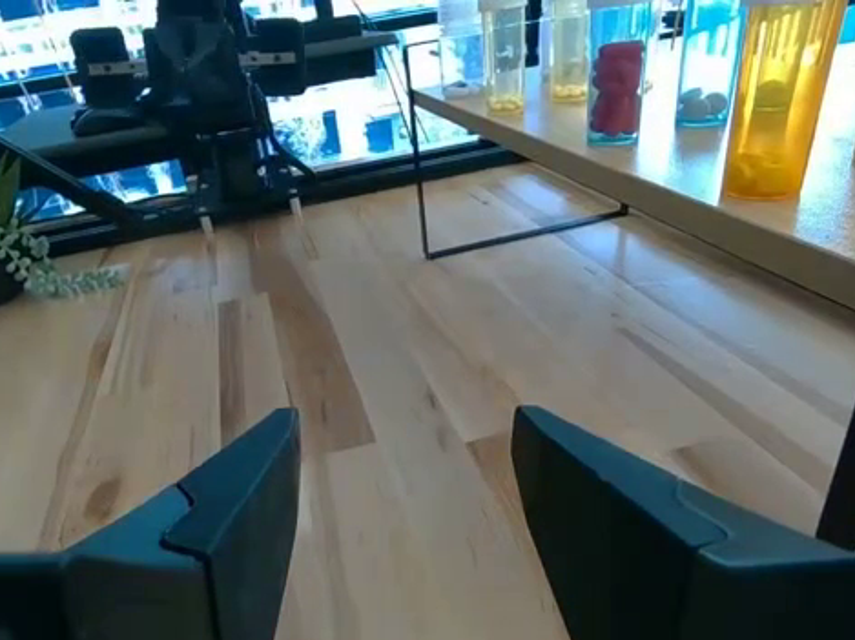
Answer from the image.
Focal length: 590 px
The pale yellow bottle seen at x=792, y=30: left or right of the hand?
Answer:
Right
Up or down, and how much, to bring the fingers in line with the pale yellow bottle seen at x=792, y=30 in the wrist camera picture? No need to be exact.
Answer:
8 cm up
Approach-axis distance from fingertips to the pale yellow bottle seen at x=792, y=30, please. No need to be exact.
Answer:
Roughly 8 cm
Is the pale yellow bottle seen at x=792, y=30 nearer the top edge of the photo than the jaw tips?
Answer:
Yes
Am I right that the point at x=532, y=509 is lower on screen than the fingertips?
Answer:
Yes
